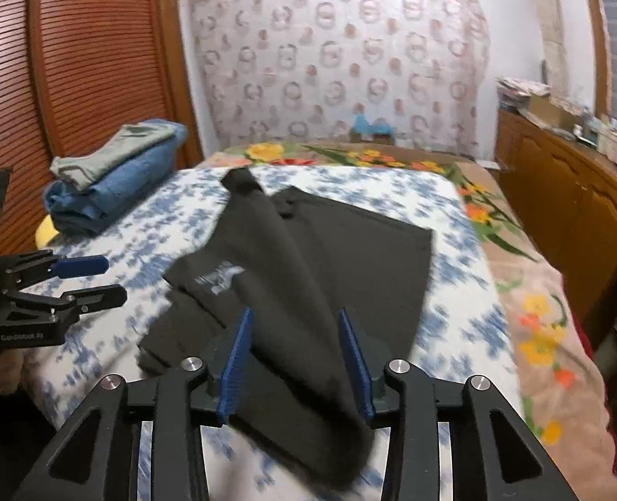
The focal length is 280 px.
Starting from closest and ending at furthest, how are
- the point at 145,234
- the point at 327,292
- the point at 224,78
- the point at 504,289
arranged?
1. the point at 327,292
2. the point at 145,234
3. the point at 504,289
4. the point at 224,78

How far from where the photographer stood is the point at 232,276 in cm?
23.5

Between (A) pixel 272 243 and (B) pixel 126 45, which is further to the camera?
(B) pixel 126 45

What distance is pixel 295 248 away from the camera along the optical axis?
0.792 feet

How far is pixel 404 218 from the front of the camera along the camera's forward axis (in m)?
0.32

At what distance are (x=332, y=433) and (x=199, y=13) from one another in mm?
2618

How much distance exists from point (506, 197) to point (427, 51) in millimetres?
1171

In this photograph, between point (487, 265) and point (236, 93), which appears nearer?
point (487, 265)

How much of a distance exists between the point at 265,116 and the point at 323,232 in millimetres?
2076

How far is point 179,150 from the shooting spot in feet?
4.31

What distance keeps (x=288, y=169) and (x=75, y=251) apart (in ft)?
1.26

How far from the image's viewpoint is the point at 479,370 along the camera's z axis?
6.35 inches

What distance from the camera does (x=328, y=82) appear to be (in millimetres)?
1789

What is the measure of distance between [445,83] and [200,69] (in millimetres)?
1935

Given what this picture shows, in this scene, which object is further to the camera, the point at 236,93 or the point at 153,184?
the point at 236,93

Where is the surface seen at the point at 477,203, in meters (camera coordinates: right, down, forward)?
(0.607, -0.161, 0.853)

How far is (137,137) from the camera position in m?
0.43

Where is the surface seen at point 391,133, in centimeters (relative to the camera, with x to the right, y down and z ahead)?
(59.4, -81.8, 178.9)

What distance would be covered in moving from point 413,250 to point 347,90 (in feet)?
6.37

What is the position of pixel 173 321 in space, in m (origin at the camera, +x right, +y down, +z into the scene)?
(-0.107, 0.058, 0.200)

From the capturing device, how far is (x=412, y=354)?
0.18m

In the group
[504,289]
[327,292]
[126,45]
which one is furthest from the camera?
[126,45]

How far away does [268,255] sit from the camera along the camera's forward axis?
0.785 ft
